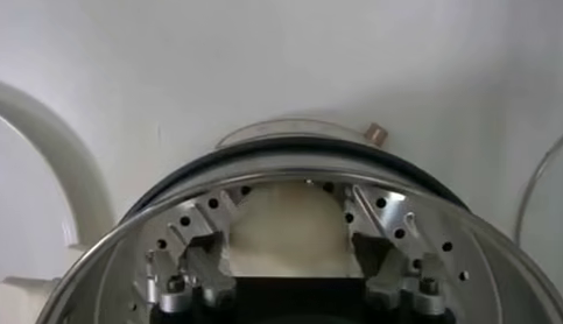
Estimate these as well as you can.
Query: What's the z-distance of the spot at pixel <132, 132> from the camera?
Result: approximately 38.6 centimeters
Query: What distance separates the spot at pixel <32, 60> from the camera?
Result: approximately 36.9 centimeters
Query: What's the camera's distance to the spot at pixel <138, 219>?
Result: approximately 19.0 centimeters
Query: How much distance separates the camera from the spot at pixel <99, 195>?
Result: approximately 39.9 centimeters
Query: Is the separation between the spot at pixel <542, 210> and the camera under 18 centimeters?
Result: no
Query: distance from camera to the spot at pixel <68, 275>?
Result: approximately 18.3 centimeters
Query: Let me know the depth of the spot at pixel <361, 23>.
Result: approximately 36.8 centimeters
